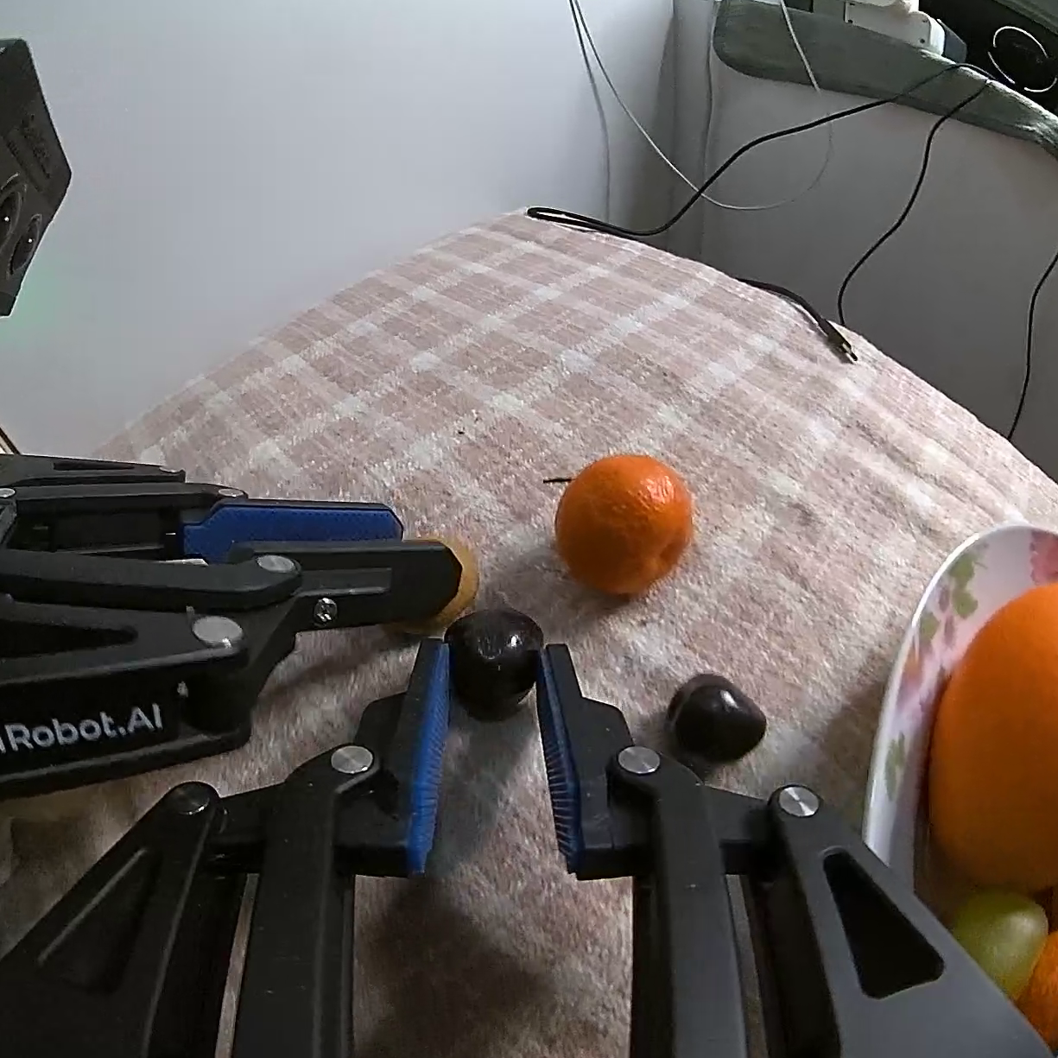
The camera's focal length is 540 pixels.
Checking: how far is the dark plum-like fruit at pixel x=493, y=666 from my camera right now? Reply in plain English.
The depth at the dark plum-like fruit at pixel x=493, y=666 is 4.6 inches.
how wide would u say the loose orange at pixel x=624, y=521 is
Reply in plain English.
The width of the loose orange at pixel x=624, y=521 is 1.5 inches.
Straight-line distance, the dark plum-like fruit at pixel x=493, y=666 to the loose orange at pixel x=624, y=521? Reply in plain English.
As the crow flies, the dark plum-like fruit at pixel x=493, y=666 to the loose orange at pixel x=624, y=521 is 1.9 inches.
